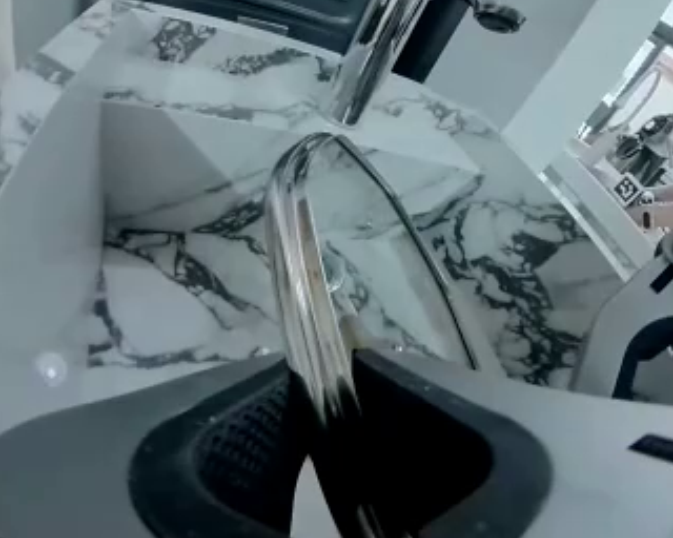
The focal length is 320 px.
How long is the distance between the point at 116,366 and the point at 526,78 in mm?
617

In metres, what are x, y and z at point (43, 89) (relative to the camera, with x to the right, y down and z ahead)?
(-0.125, -0.069, 0.090)

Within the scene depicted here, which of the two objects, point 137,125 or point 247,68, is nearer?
point 137,125

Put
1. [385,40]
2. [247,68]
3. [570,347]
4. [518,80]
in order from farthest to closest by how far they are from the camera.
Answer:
[518,80], [570,347], [247,68], [385,40]

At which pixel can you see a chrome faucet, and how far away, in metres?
(394, 30), 0.198 metres

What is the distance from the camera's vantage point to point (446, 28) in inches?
24.91

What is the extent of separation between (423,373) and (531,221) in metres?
0.298

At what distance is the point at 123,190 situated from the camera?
221 millimetres

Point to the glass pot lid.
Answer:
(299, 263)

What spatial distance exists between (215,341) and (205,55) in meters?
0.237

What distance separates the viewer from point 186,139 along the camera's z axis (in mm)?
201

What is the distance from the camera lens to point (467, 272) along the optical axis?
15.35 inches

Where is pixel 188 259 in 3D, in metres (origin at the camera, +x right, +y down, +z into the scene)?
(-0.133, -0.005, 0.271)

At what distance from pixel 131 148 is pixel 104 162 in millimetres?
26

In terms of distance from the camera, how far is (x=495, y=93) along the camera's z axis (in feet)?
1.485

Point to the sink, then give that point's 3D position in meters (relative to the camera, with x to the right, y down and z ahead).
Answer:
[57,274], at (-0.140, 0.009, 0.131)

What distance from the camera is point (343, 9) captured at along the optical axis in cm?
47.2

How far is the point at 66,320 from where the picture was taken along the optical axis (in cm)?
15.0

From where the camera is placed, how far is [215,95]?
0.683 ft

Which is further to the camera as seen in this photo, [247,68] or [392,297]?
[392,297]
